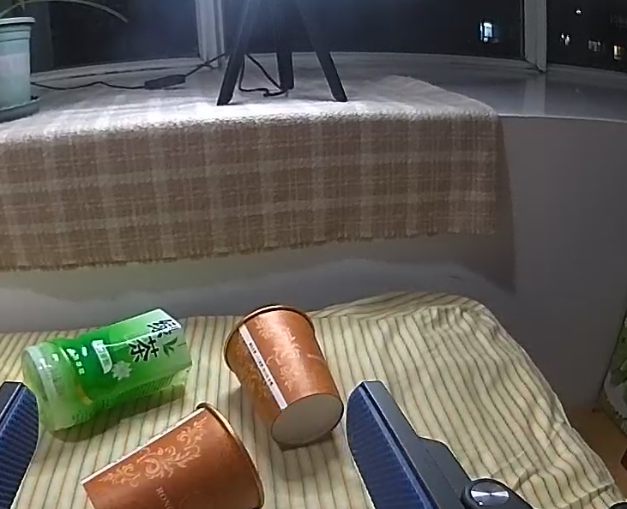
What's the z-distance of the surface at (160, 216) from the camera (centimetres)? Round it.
46
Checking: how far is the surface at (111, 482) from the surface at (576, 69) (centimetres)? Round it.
159
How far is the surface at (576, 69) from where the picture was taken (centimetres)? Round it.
136
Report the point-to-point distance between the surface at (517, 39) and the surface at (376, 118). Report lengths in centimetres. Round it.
111
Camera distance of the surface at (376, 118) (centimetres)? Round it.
48
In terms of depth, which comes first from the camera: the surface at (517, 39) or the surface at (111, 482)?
surface at (111, 482)
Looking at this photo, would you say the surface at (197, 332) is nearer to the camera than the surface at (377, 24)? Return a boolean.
true
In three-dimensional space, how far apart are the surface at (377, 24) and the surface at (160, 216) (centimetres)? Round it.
98
